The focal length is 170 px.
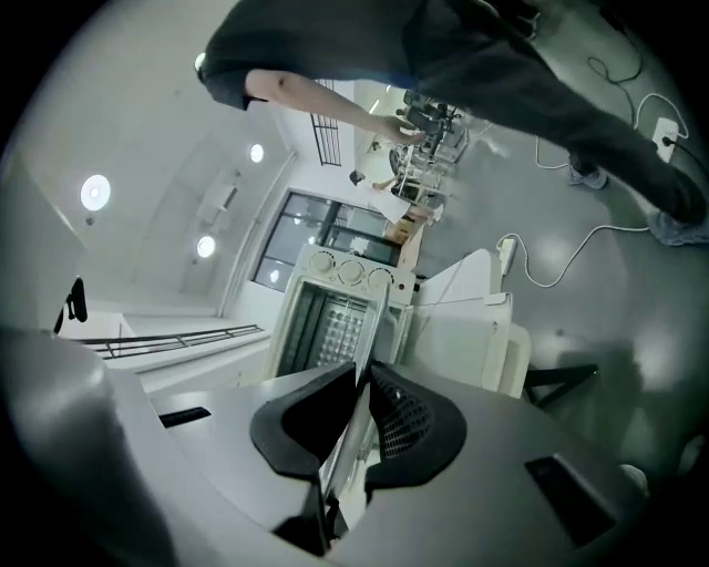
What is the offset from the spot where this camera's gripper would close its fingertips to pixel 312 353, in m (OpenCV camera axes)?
(-0.156, 0.175, 0.404)

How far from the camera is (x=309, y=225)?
16.050 feet

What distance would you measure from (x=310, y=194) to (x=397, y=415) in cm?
588.8

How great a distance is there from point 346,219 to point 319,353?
193.41 inches

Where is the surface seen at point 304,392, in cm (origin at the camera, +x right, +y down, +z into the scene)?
(-2.7, 4.9, 6.6)

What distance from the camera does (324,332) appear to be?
52.8 cm

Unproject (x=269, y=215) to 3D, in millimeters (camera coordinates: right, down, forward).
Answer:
(-2908, -2138, 4625)

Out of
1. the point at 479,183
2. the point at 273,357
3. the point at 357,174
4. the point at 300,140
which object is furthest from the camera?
the point at 300,140

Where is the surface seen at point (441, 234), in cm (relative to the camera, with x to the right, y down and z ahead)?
(113.2, -71.8, 224.4)

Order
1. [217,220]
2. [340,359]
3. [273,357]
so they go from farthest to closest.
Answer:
[217,220], [340,359], [273,357]

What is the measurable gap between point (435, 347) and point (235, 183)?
5.39 meters

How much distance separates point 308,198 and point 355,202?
164.1 centimetres

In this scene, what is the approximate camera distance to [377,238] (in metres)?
4.77

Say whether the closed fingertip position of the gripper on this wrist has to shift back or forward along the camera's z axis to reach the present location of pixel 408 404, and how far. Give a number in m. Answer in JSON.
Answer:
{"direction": "back", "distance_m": 0.040}

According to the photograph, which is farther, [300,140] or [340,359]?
[300,140]

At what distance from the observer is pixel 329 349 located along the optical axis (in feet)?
1.71

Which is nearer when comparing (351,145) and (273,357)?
(273,357)

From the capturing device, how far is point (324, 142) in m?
3.91

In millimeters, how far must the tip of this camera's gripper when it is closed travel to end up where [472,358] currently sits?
117

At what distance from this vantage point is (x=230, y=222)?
12.114 feet

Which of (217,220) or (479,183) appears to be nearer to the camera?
(479,183)

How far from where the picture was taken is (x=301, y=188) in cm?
477.6

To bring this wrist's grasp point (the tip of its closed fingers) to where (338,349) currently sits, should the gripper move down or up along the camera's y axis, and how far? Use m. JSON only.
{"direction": "down", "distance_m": 0.161}

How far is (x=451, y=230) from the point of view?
193.6cm

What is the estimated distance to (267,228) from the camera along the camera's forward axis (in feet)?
15.09

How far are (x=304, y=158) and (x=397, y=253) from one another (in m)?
4.48

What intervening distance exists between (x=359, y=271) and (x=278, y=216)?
5.76 m
